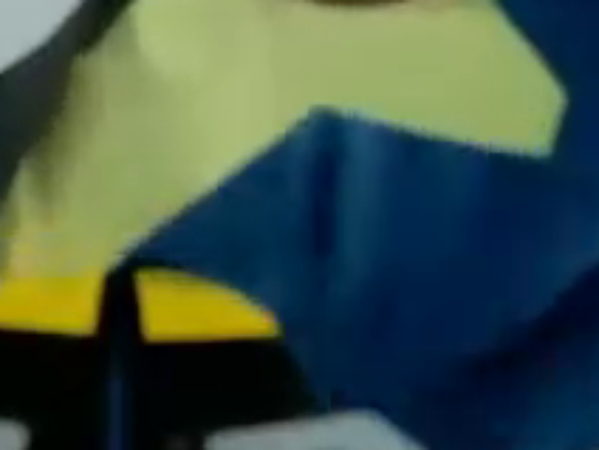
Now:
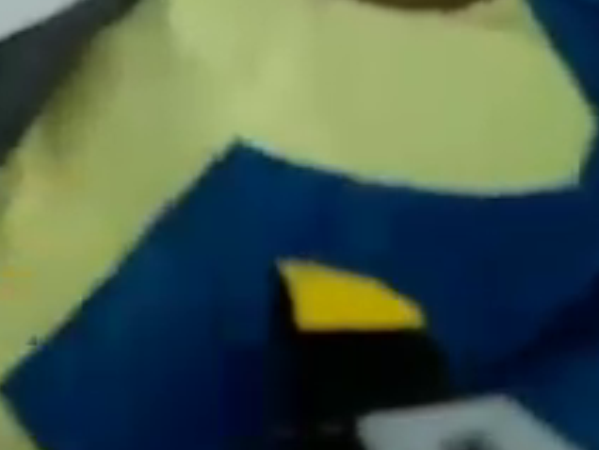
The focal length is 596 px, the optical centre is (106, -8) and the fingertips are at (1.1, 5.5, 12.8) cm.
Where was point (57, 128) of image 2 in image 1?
[45, 166]
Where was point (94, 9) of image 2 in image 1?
[65, 44]
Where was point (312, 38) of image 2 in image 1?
[275, 45]
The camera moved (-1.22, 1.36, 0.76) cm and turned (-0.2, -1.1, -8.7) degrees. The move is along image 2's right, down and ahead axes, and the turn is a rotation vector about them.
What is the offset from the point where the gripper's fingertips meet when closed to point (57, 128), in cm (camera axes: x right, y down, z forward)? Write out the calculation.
In image 1: (45, 166)
Lens distortion: too large to triangulate
Depth: about 24.5 cm
Right of the camera = (x - centre x) * depth / focal length = (57 - 106) * 24.5 / 596 = -2.0 cm
Down from the camera = (y - centre y) * depth / focal length = (128 - (-8)) * 24.5 / 596 = 5.6 cm
Offset = (right, down, depth) - fingertips = (-2.0, 5.6, 24.5) - (1.1, 5.5, 12.8) = (-3.1, 0.1, 11.7) cm
Would closing now pinch that exact spot? no
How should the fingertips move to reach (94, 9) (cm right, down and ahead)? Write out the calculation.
In image 1: (65, 44)
Lens distortion: small
Without the rotation = (65, 44) rotated by (0.2, 1.1, 8.7) degrees = (69, 36)
Shift in y = 36 - 9 = 27 px
Pixels from centre = 36 - (-8) = 44 px
Depth = (focal length * move down - pixels from centre * move ahead) / shift = (596 * 1.36 - 44 * 0.76) / 27 = (810.56 - 33.44) / 27 = 777.12 / 27 = 28.8 cm
Right of the camera = (x - centre x) * depth / focal length = (94 - 106) * 28.8 / 596 = -0.6 cm
Down from the camera = (y - centre y) * depth / focal length = (9 - (-8)) * 28.8 / 596 = 0.8 cm
Offset = (right, down, depth) - fingertips = (-0.6, 0.8, 28.8) - (1.1, 5.5, 12.8) = (-1.7, -4.7, 16.0) cm
Would closing now pinch that exact spot? no
